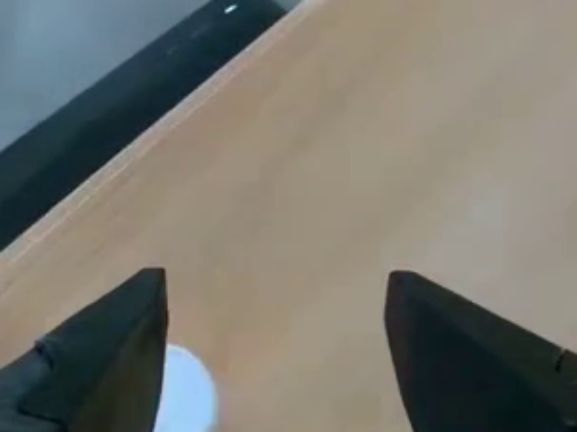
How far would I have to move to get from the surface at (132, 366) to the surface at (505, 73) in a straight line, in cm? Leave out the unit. 19.9
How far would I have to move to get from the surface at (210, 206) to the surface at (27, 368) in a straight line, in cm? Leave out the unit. 14.6
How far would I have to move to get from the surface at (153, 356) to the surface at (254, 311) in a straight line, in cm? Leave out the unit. 11.8
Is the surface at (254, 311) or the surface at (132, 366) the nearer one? surface at (132, 366)
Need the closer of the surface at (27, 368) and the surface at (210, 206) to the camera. surface at (27, 368)
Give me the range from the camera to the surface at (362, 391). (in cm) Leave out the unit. 20.7
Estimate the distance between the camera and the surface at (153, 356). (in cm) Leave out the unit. 9.0
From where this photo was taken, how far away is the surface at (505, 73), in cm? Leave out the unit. 23.4
